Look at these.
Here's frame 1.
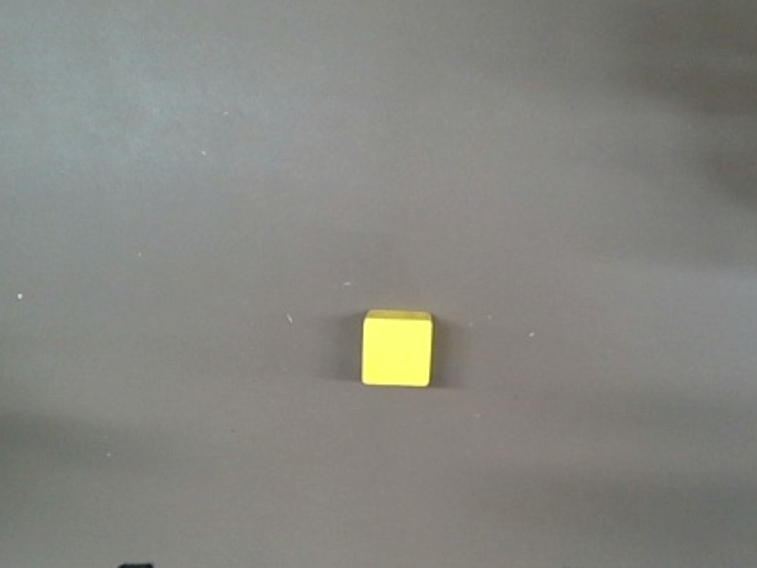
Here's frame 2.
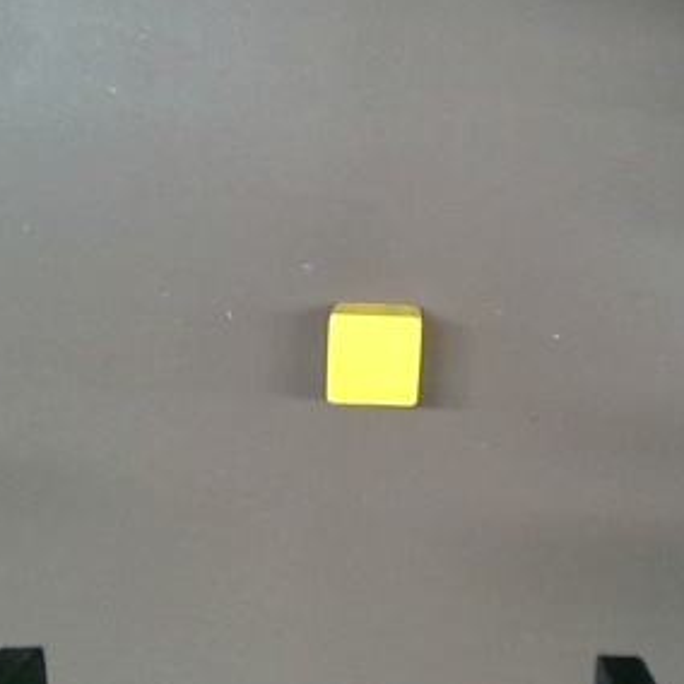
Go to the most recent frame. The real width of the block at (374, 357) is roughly 5 cm.
